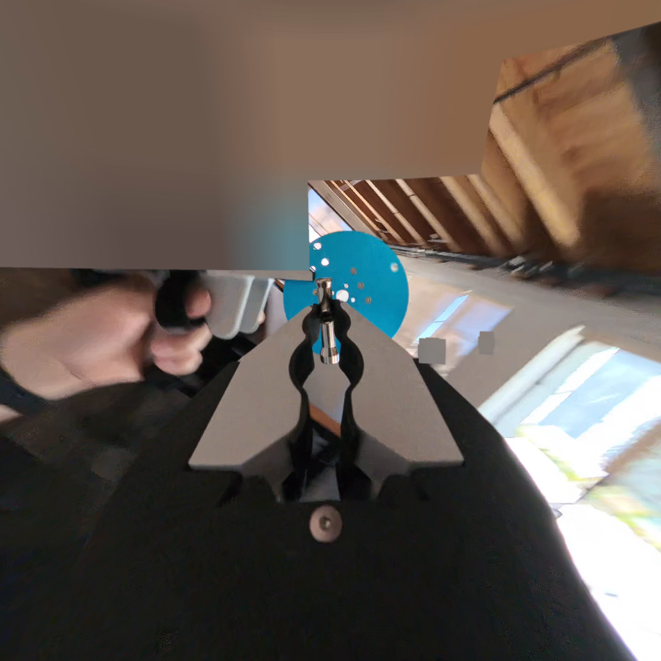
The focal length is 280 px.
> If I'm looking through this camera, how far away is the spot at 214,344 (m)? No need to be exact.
around 1.10 m
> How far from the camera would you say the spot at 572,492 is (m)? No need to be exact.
around 2.91 m
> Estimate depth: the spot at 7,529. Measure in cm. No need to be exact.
around 28 cm
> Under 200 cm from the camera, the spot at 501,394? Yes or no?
no
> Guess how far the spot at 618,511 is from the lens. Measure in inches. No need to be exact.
around 102 in
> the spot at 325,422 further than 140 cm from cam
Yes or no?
no
